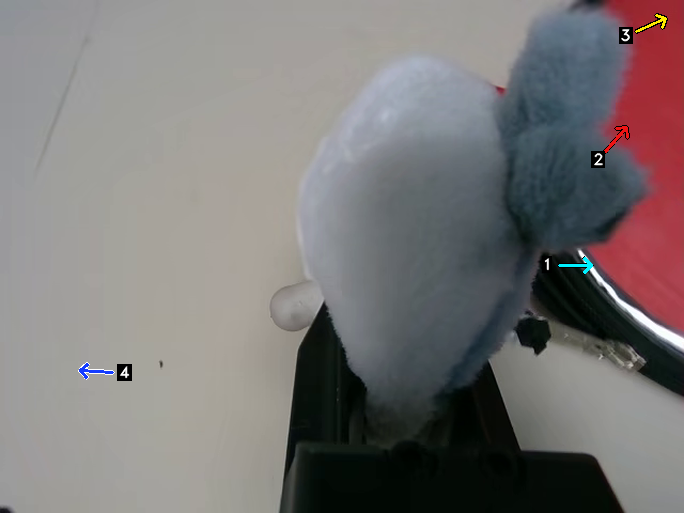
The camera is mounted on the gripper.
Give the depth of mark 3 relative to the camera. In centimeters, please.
15.4

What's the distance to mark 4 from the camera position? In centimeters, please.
23.2

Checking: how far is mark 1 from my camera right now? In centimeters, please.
15.1

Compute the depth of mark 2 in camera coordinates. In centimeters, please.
15.2

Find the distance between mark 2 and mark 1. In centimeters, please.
5.2

